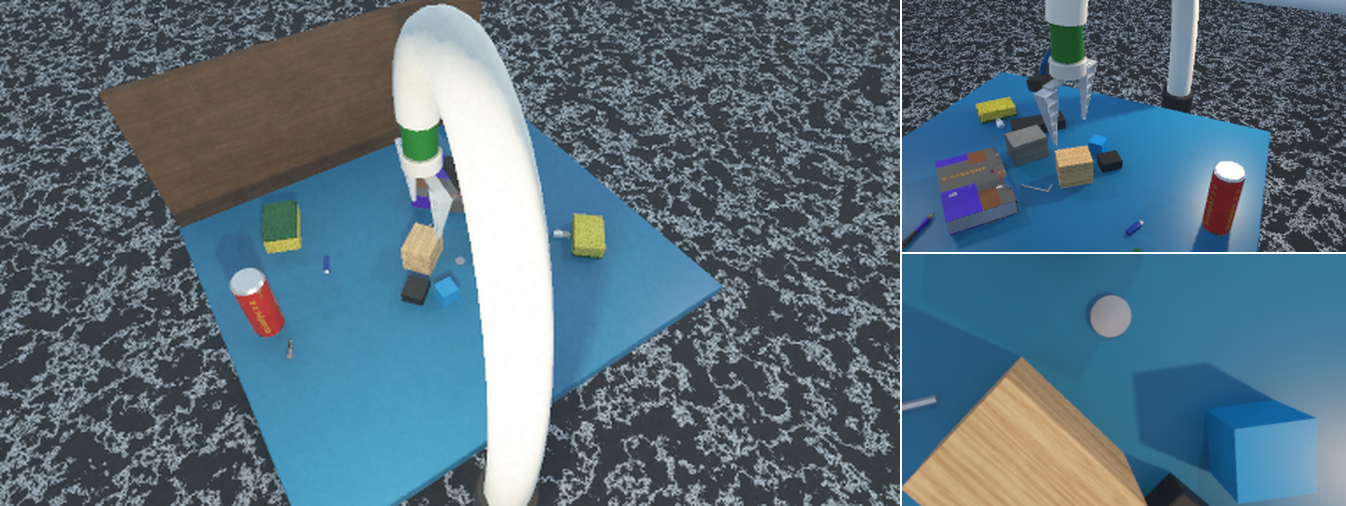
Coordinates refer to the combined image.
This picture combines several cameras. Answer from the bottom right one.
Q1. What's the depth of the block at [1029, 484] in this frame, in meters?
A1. 0.138 meters

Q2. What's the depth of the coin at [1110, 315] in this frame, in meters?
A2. 0.186 meters

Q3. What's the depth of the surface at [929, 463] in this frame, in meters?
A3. 0.131 meters

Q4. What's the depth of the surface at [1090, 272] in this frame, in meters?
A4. 0.183 meters

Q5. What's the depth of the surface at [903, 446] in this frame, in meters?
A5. 0.183 meters

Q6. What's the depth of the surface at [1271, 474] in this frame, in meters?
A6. 0.178 meters

